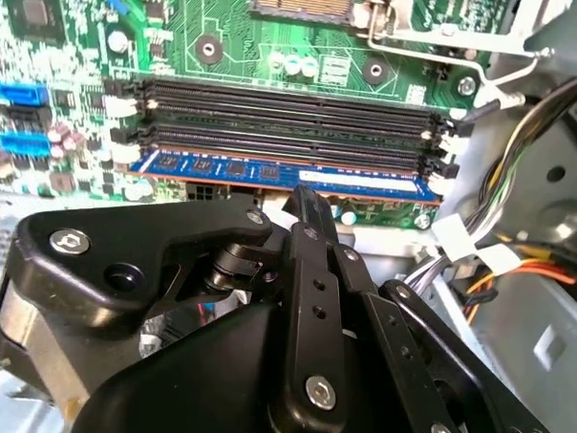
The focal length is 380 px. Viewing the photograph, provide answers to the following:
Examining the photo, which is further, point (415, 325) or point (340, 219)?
point (340, 219)

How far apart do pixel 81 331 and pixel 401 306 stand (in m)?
0.08

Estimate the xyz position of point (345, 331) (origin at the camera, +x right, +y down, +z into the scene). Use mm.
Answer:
(15, 30, 97)

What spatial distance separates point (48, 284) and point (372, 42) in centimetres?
15.1

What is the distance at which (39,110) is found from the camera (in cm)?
17.1

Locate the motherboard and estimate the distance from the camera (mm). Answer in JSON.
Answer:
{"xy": [274, 47], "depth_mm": 166}

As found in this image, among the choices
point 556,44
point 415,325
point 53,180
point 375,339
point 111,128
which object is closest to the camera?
point 375,339

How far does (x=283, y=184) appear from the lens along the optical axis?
16.3 cm

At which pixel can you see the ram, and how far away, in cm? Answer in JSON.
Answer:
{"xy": [274, 173], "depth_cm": 16.8}

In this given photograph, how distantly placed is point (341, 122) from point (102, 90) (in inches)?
4.38

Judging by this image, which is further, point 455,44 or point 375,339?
point 455,44

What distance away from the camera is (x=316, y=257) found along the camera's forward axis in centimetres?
11.1

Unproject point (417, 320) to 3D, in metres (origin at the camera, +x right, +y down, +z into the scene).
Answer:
(0.037, 0.029, 0.106)

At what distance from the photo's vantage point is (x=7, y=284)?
2.65 inches

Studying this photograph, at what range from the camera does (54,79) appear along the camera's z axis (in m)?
0.17

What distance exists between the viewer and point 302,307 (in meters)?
0.08

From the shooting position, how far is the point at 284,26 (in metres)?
0.16

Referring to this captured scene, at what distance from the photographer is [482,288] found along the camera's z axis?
0.21 meters

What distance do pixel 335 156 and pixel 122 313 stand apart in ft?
0.46
